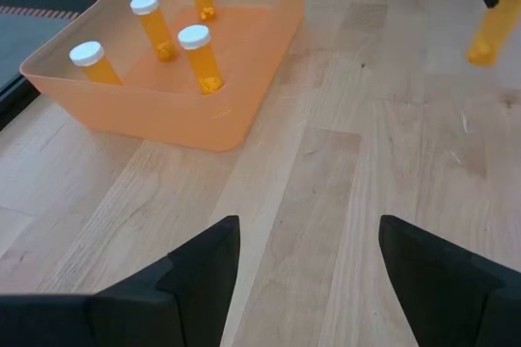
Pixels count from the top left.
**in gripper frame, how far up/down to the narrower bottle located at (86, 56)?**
The gripper's vertical error to the narrower bottle located at (86, 56), expressed in its own frame, is 62 mm up.

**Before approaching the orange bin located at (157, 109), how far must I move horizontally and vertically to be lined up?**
Roughly 103 mm to the left and 24 mm up.

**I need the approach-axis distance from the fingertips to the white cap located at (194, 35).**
Looks like 184 mm.

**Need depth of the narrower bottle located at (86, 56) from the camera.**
256 mm.

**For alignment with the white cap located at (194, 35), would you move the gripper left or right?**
That's left.

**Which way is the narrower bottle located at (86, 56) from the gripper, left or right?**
The narrower bottle located at (86, 56)? left.

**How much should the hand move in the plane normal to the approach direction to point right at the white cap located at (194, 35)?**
The alignment correction needed for the white cap located at (194, 35) in the gripper's own frame is 84 mm to the left and 77 mm up.

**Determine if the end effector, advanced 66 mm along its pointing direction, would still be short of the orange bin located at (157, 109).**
Yep

